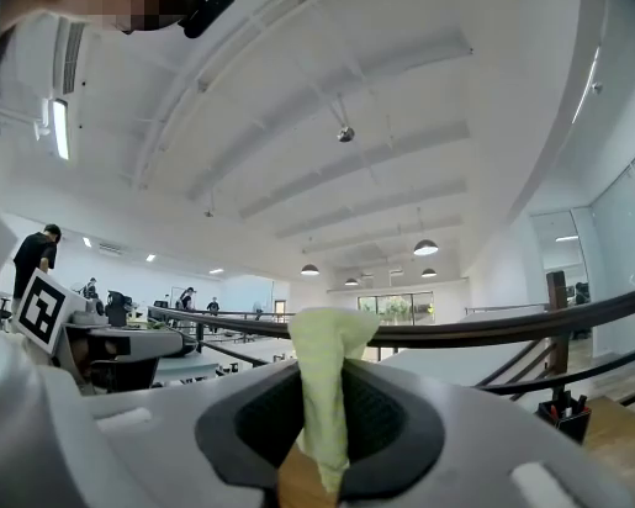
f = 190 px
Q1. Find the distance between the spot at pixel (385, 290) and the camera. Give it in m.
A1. 6.999 m

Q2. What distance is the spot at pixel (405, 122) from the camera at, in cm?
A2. 259.9 cm

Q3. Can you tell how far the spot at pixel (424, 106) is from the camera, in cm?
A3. 224.8 cm

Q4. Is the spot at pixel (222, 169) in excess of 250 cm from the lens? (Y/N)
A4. Y

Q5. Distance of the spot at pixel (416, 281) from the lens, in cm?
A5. 655.3 cm

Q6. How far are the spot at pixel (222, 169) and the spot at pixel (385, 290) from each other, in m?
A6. 6.603 m

